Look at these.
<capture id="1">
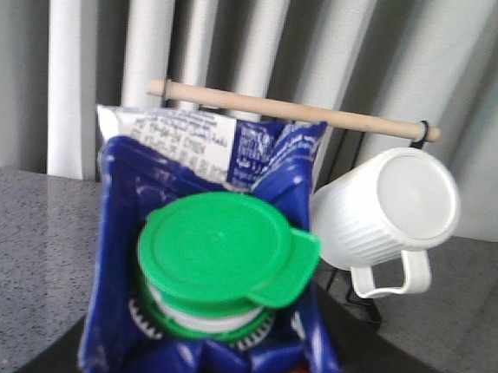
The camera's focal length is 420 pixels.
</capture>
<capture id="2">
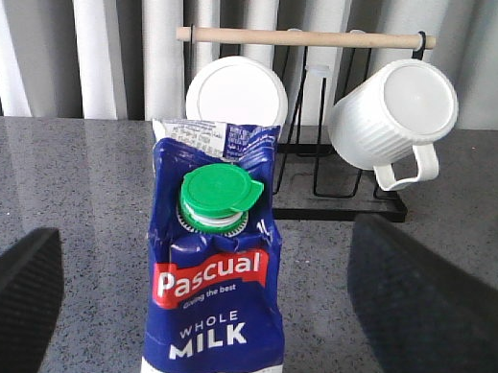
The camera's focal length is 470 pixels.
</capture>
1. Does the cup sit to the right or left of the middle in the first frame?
Right
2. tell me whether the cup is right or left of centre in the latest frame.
Right
